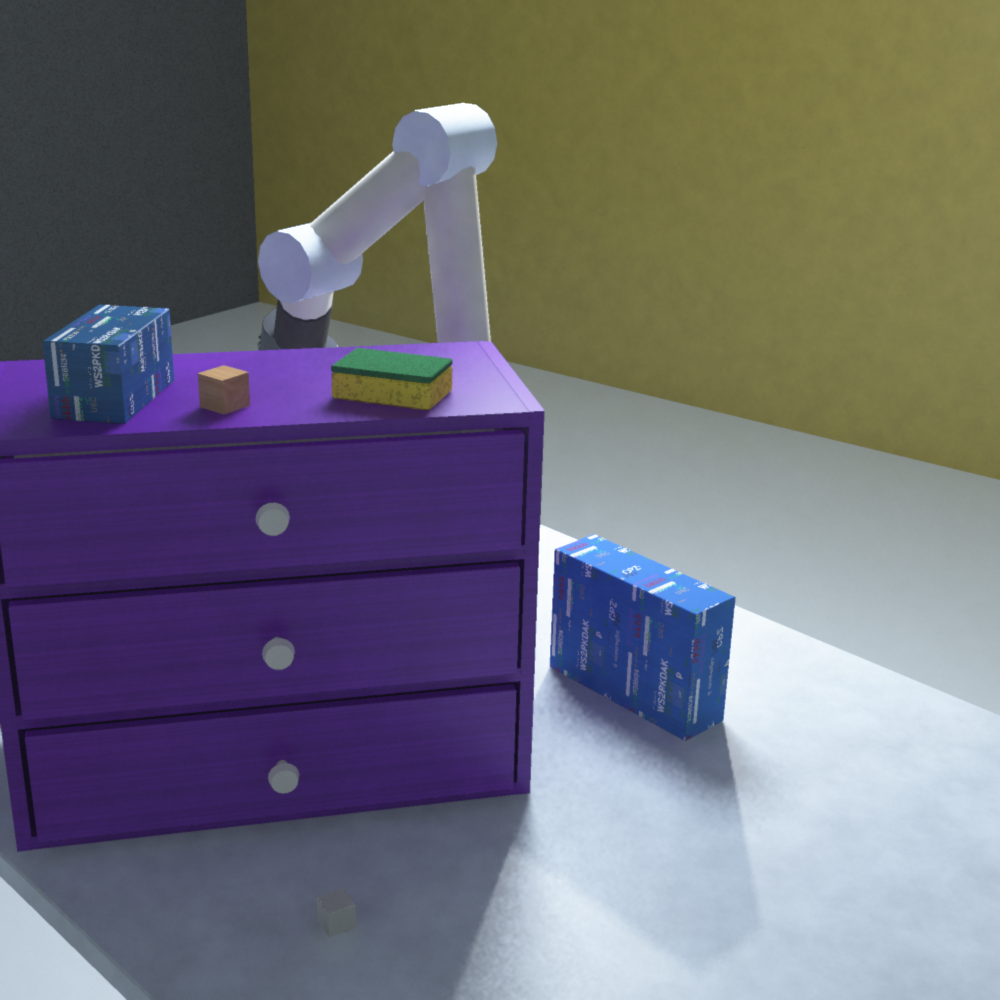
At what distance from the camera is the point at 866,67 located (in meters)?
4.313

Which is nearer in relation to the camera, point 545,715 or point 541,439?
point 541,439

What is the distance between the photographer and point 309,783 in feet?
4.250

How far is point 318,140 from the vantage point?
574.5 centimetres

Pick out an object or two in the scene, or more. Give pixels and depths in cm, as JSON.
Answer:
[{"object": "box", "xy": [108, 363], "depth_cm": 114.3}]

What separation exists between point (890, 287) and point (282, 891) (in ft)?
12.141

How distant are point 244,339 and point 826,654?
437.6 centimetres

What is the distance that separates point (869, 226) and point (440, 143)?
10.659 feet

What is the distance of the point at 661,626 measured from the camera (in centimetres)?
144.6

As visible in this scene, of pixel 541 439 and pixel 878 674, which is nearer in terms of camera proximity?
pixel 541 439

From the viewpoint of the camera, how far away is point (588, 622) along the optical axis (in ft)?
5.020

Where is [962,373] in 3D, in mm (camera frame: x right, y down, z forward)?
(1459, -399, 4422)

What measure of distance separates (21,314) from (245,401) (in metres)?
4.386

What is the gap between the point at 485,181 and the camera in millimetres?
5304

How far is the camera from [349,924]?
1.178 meters

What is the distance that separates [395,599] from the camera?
1242 mm

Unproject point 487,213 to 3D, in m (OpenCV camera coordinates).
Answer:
(-0.048, -1.092, 5.343)

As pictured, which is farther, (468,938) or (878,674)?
(878,674)
